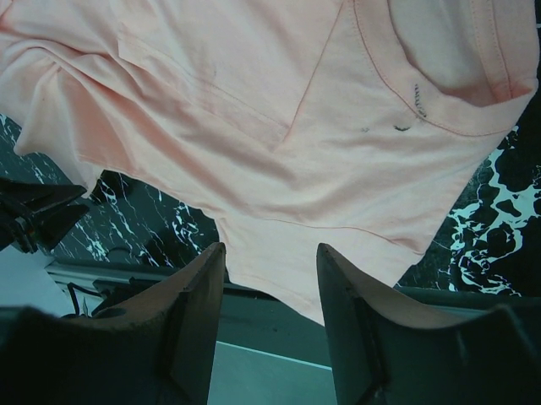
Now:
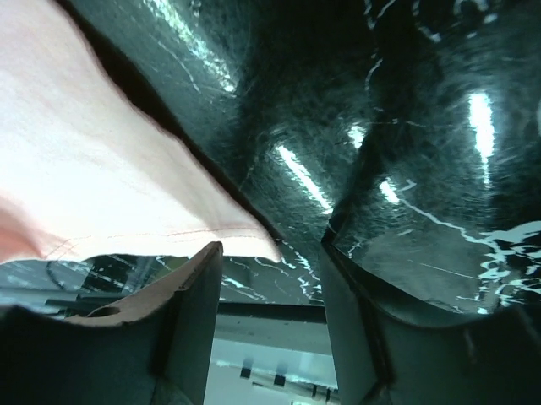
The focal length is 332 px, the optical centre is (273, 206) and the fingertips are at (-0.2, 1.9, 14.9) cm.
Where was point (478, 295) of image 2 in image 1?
[449, 268]
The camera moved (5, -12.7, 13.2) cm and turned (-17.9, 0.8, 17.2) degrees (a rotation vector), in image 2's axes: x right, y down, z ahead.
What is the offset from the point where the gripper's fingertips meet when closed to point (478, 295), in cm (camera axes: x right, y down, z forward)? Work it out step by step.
Match in image 1: (449, 268)
Lens distortion: small
With the camera's turn undone = (449, 268) rotated by (17.9, -0.8, -17.2) degrees = (441, 110)
Disparity in y = 110 - 295 = -185 px
Pixels from centre = 110 - 206 = -96 px
Depth = (focal length · move down - pixels from centre · move ahead) / disparity = (332 · (-12.7) - (-96) · 13.2) / (-185) = (-4216.4 - (-1267.2)) / (-185) = -2949.2 / (-185) = 15.9 cm
Right of the camera ≈ 9.9 cm
Down from the camera ≈ 4.4 cm
Offset = (right, down, depth) - fingertips = (9.9, 4.4, 15.9) - (-0.2, 1.9, 14.9) = (10.1, 2.5, 1.0) cm
Would the fingertips close on that exact spot? no
